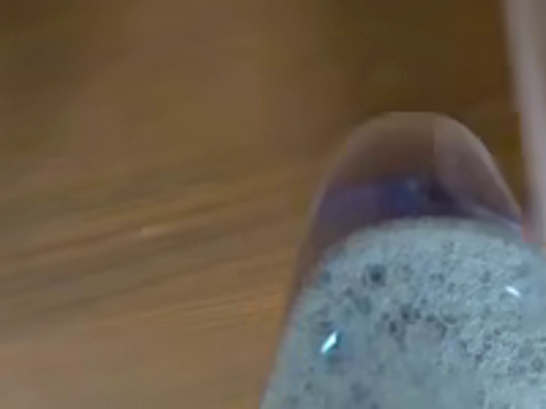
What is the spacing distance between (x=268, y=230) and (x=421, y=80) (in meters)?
0.076

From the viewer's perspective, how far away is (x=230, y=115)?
0.319 meters

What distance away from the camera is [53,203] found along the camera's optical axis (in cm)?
32.8

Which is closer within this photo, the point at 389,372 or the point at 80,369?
the point at 389,372

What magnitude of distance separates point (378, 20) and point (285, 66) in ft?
0.117

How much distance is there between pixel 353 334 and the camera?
95mm

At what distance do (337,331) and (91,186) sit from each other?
0.791 feet

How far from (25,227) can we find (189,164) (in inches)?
2.41

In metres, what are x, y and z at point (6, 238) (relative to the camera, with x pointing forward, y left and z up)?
(0.331, 0.091, -0.013)

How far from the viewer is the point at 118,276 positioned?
0.331 metres

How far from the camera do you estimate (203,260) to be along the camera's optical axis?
12.92 inches

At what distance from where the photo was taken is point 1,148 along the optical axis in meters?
0.327

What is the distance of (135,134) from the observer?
0.323 meters

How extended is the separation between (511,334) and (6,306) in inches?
10.68

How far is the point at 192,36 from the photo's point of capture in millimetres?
316

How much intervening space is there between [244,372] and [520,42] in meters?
0.156

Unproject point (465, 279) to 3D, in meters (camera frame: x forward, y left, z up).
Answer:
(0.094, -0.021, -0.008)

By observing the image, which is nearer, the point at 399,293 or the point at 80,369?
the point at 399,293

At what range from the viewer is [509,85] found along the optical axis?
31.0cm

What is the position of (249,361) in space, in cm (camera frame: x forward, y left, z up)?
(33.3, 0.8, -5.9)
